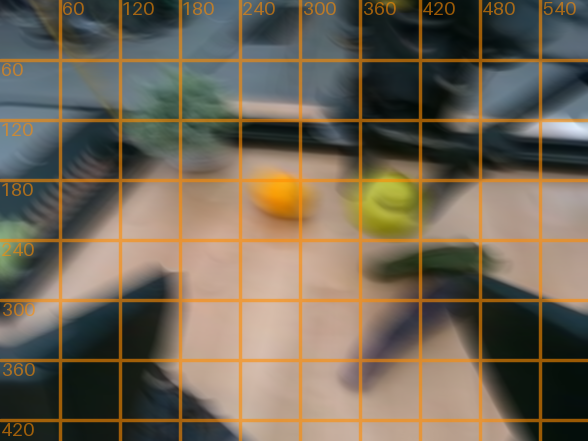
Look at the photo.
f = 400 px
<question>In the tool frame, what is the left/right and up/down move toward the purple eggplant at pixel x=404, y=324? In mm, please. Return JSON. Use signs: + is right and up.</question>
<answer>{"right_mm": 109, "up_mm": -163}</answer>
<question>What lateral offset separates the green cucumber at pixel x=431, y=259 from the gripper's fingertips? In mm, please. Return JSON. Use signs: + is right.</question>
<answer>{"right_mm": 155}</answer>
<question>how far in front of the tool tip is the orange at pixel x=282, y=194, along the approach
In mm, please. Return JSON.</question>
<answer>{"result_mm": 402}</answer>
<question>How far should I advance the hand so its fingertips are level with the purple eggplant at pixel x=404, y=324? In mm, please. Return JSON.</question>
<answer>{"result_mm": 227}</answer>
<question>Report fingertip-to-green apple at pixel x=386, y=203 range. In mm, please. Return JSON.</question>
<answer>{"result_mm": 307}</answer>
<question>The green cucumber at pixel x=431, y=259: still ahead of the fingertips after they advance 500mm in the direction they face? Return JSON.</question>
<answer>{"result": false}</answer>
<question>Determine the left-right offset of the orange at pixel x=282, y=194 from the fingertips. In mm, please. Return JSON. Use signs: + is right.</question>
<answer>{"right_mm": -7}</answer>
